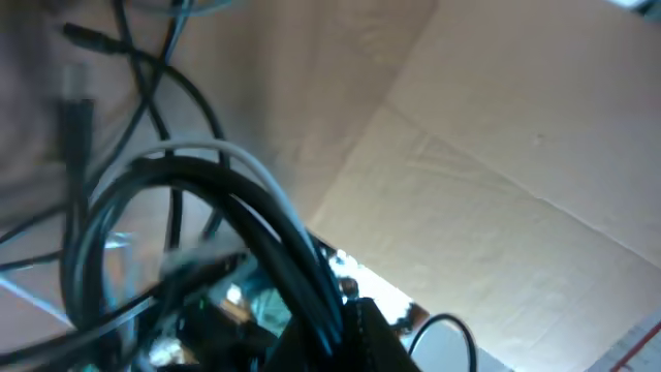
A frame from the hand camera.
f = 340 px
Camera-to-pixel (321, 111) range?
Around 51.9 centimetres

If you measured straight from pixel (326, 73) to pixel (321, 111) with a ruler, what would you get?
Around 7.6 centimetres

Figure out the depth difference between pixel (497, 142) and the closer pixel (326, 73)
Around 34.0 centimetres

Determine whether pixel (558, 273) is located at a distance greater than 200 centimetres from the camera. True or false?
False

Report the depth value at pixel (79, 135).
Around 19.0 centimetres

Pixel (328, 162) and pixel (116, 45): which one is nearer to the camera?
Pixel (116, 45)

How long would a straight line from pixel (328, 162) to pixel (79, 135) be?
Around 57.9 centimetres

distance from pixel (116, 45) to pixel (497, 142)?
Around 79.6 centimetres

